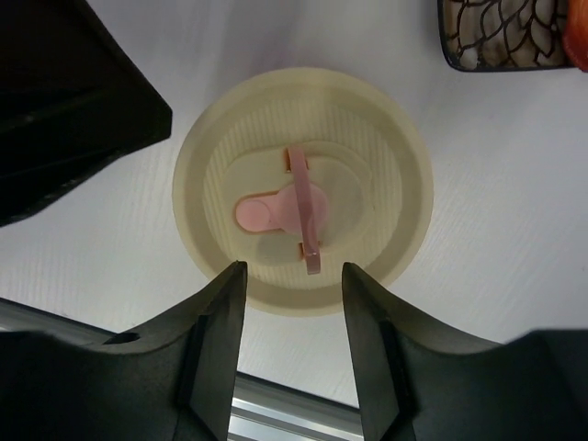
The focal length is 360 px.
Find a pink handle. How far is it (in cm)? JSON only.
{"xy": [299, 167], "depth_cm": 14.9}
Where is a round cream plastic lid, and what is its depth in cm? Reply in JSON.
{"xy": [364, 149], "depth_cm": 14.8}
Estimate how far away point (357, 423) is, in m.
0.297
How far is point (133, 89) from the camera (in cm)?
11.5
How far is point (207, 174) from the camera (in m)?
0.156
